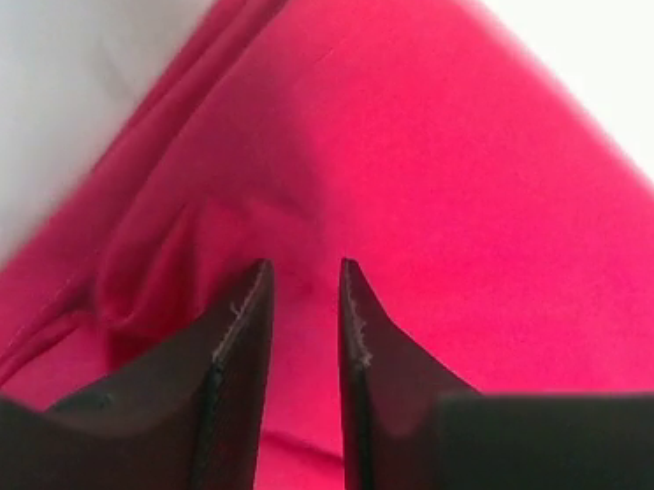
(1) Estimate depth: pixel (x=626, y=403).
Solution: 3.5 cm
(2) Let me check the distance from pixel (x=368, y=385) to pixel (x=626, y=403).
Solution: 5.2 cm
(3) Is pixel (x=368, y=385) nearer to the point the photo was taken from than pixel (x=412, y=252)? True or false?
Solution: True
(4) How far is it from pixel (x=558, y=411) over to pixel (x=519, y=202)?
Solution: 15.1 cm
